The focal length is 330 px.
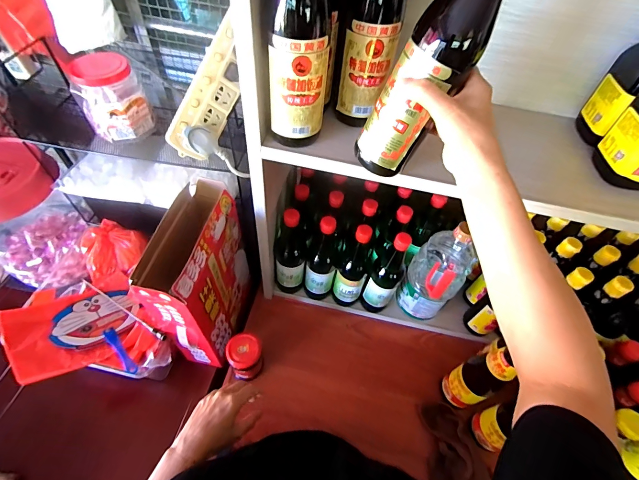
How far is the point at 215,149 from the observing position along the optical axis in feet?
1.770

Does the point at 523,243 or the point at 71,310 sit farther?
the point at 71,310

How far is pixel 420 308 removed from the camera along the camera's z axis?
28.86 inches

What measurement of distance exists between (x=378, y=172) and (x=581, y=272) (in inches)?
17.93

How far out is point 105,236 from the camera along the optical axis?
745 millimetres

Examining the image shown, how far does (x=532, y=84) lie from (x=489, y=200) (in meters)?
0.350

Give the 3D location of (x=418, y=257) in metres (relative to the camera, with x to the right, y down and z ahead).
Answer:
(0.206, 0.037, 0.691)

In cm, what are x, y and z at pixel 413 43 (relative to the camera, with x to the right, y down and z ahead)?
(9.1, -19.1, 32.3)

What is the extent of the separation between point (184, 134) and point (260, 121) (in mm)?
162

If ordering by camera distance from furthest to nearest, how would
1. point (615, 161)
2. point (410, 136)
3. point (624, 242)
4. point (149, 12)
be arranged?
point (624, 242) → point (149, 12) → point (615, 161) → point (410, 136)

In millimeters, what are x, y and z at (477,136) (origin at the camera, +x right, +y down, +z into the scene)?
(149, -97, 313)

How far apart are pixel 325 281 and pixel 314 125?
39.3 cm

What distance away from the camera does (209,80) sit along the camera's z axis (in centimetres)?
51.8

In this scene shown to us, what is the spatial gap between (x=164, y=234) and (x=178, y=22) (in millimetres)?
401

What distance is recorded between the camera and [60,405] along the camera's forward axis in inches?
31.25

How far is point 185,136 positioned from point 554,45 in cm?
57.4

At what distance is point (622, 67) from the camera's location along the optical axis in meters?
0.477

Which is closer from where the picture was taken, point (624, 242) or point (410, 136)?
point (410, 136)

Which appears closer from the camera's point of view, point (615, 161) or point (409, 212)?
point (615, 161)

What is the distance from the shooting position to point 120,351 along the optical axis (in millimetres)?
632

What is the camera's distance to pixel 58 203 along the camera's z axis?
0.932 m

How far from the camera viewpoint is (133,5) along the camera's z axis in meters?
0.617

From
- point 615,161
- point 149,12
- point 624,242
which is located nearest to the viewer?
point 615,161
